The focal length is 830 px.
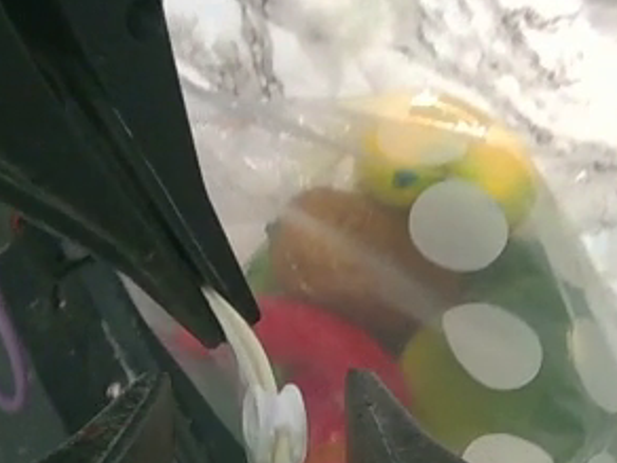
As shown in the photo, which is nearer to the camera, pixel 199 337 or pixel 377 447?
pixel 377 447

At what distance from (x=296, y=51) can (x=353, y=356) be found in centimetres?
27.5

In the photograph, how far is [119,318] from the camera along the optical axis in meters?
0.496

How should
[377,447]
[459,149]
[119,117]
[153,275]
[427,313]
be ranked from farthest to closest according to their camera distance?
[459,149] → [427,313] → [153,275] → [119,117] → [377,447]

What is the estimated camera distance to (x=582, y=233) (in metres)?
0.382

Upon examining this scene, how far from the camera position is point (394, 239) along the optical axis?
25.0cm

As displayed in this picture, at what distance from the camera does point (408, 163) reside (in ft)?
0.867

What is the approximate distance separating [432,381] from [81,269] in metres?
0.337

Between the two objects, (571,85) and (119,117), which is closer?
(119,117)

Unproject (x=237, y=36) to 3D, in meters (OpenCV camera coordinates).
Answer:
(-0.041, -0.113, 0.490)

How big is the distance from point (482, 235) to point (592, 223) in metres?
0.151

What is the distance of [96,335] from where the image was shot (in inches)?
19.73

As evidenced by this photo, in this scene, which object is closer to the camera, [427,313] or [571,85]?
[427,313]

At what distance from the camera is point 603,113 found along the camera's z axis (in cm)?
38.6

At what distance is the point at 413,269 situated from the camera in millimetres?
245

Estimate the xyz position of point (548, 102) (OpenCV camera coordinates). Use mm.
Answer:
(114, -61, 399)

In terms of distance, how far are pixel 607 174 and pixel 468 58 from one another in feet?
0.301

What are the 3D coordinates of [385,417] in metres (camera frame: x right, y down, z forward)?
(0.011, 0.025, 0.113)

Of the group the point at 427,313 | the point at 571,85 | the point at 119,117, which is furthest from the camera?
the point at 571,85

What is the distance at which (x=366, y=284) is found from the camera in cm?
24.3

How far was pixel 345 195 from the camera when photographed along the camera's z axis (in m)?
0.256

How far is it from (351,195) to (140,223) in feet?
0.341

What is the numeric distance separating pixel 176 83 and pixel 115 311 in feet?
1.188
